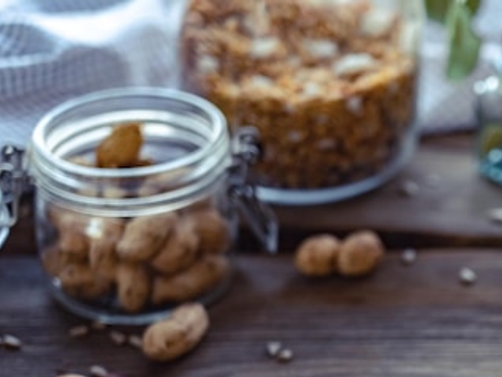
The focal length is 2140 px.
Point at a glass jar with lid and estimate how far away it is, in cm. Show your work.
Position in the image: (138, 203)
Opposite edges: (132, 89), (148, 320)
Span in pixels = sqrt((148 - 132)^2 + (320 - 89)^2) = 232 px
Real span ≈ 9.5 cm
Depth = focal length * real span / span in pixels = 2140 * 9.5 / 232 = 87.6 cm
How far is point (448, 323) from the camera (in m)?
0.88
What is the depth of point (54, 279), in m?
0.88
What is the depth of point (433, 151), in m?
0.99
